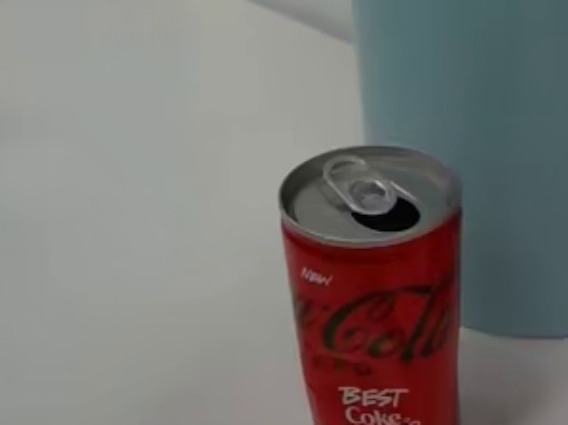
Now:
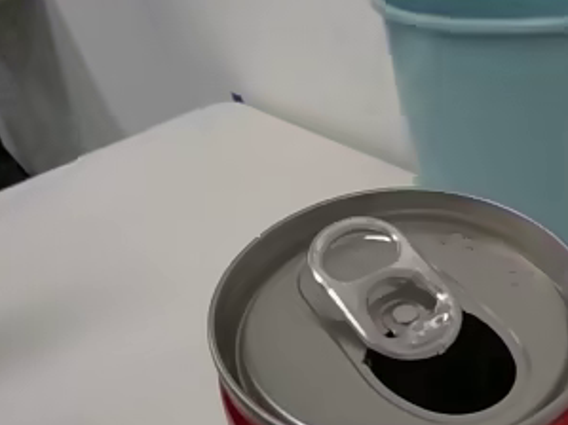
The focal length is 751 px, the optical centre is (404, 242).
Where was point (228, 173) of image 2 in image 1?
[142, 27]
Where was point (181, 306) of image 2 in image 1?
[72, 142]
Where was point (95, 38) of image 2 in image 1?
out of view
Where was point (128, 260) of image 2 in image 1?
[17, 97]
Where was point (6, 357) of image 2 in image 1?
out of view
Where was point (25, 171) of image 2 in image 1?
out of view
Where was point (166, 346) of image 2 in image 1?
[49, 177]
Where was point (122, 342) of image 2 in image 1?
out of view
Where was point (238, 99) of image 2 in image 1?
out of view
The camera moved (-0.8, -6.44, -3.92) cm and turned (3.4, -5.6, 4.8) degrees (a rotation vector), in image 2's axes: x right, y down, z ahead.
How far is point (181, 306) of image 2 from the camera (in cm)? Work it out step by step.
Same point in image 1: (72, 142)
Lens distortion: small
With the camera's turn undone = (72, 142) rotated by (-3.4, 5.6, -4.8) degrees = (153, 214)
Shift in y = 214 - 306 = -92 px
Pixels from centre = 214 - 242 = -28 px
Depth = (focal length * move down - pixels from centre * move ahead) / shift = (751 * (-6.44) - (-28) * (-3.92)) / (-92) = (-4836.44 - 109.76) / (-92) = -4946.2 / (-92) = 53.8 cm
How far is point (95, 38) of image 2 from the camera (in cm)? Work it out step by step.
Same point in image 1: out of view, so can't triangulate
Depth ≈ 125.1 cm
